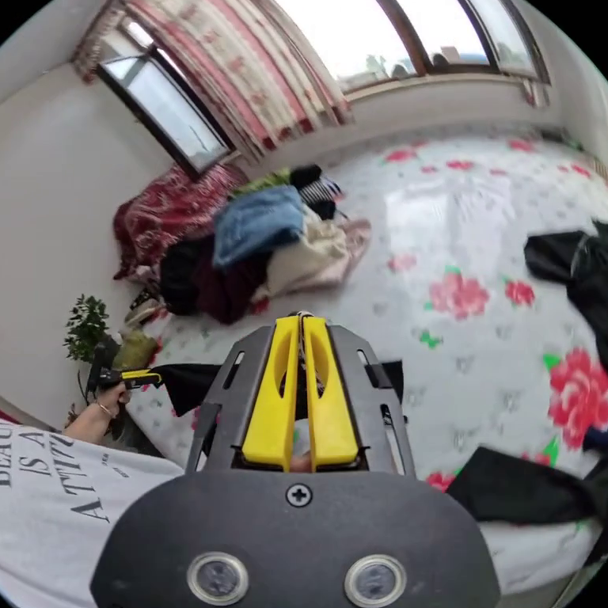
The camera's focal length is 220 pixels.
Operator: I'd like the distance from the camera to point (333,275). Give it in centimetres.
Robot: Point (333,275) has a depth from the camera of 72.3 cm.
Operator: depth from camera for point (145,157)
Give it in centimetres.
Robot: In this image, the depth of point (145,157) is roughly 176.8 cm.
Operator: What's the camera's distance to point (237,221), in centimetres?
Robot: Along the camera's viewing axis, point (237,221) is 82.1 cm out.
Operator: Distance of point (333,275) relative to point (229,219), in centimetres?
Robot: A string stretched from point (229,219) to point (333,275) would measure 47.7 cm.
Operator: Give me the depth of point (290,306). Give it in centimetres.
Robot: The camera sees point (290,306) at a depth of 80.2 cm.
Operator: Need depth of point (229,219) from the camera. Give it in centimetres.
Robot: Point (229,219) is at a depth of 83.4 cm.
Operator: How far does the camera sit from point (336,296), in centimetres?
Robot: Point (336,296) is at a depth of 72.8 cm.
Operator: Give me the range from the camera to point (235,304). Give it in centimetres.
Robot: Point (235,304) sits 88.7 cm from the camera.
